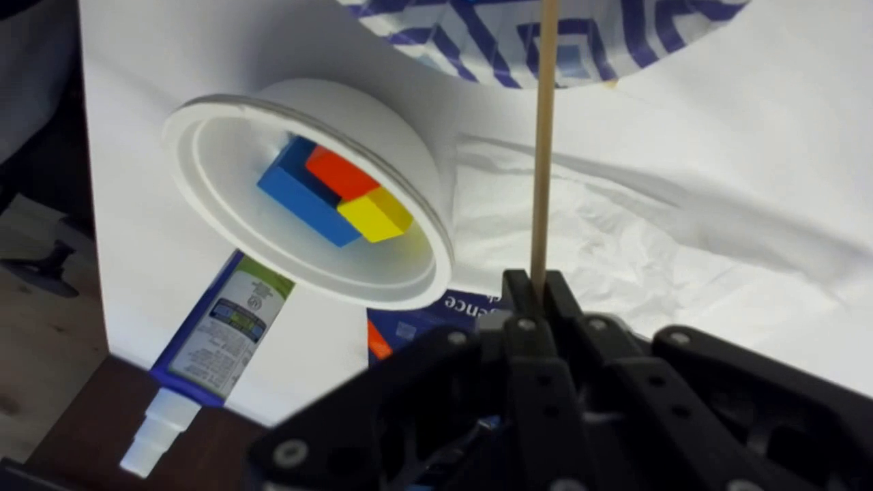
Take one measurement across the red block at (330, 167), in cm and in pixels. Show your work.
Actual size: about 3.2 cm
Opposite edges: (311, 153), (364, 194)
Apparent size = sqrt((364 - 311)^2 + (194 - 153)^2) = 67 px
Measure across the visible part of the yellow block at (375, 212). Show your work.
Actual size: about 2.9 cm
Opposite edges: (359, 197), (398, 235)
Apparent size = sqrt((398 - 359)^2 + (235 - 197)^2) = 54 px
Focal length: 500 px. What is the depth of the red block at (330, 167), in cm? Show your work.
Depth = focal length * actual size / apparent size = 500 * 3.2 / 67 = 23.9 cm
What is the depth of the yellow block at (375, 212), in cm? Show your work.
Depth = focal length * actual size / apparent size = 500 * 2.9 / 54 = 26.9 cm
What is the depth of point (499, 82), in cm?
18.1
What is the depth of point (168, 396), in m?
0.31
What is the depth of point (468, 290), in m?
0.31
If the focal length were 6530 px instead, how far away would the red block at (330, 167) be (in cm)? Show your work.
Depth = focal length * actual size / apparent size = 6530 * 3.2 / 67 = 311.9 cm
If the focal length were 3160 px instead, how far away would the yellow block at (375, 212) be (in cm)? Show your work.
Depth = focal length * actual size / apparent size = 3160 * 2.9 / 54 = 169.7 cm
